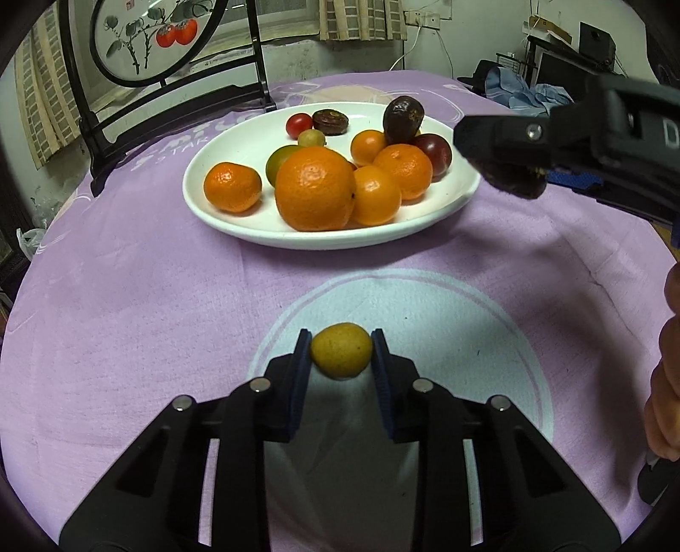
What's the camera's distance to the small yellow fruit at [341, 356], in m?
0.103 m from the camera.
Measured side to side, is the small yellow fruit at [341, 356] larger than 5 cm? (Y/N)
N
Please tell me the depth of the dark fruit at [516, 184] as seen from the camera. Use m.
Depth: 0.079 m.
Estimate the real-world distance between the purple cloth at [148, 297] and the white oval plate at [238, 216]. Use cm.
roughly 8.8 cm
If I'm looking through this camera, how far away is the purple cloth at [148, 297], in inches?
5.8 in.
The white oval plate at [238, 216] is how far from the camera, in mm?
172 mm from the camera.
